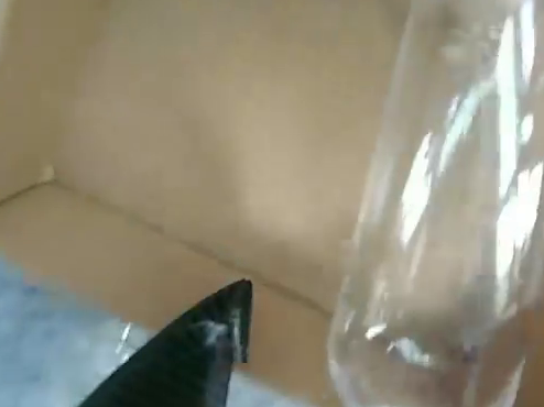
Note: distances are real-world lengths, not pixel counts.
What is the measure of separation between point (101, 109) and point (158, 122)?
15 mm

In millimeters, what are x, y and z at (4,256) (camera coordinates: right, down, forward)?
(-56, 11, 109)

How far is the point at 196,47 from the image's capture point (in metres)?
0.131

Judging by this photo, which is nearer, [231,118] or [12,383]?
[231,118]

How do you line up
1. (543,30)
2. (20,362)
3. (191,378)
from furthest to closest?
1. (20,362)
2. (543,30)
3. (191,378)

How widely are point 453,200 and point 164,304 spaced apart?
8.1 cm

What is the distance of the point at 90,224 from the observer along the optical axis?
0.132m

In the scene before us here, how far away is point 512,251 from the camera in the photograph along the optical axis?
13.6 centimetres

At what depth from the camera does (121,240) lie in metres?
0.133

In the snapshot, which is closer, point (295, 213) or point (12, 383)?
point (295, 213)

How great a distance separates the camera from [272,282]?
152 millimetres

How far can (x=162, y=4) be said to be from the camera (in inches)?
5.04

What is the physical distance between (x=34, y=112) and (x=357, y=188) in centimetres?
8.4

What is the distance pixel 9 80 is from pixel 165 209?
56 millimetres

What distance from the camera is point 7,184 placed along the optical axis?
12.1 cm

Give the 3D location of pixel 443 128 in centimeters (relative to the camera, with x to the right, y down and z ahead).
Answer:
(4.6, -2.0, 13.1)

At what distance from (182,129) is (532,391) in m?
0.114

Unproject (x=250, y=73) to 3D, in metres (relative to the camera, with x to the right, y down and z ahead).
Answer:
(-0.006, -0.035, 0.133)

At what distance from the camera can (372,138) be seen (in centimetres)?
13.7

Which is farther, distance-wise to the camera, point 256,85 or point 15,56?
point 256,85

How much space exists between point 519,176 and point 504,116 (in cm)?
1.7

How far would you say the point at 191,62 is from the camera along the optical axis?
0.133 m

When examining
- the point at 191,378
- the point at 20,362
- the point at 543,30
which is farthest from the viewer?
the point at 20,362
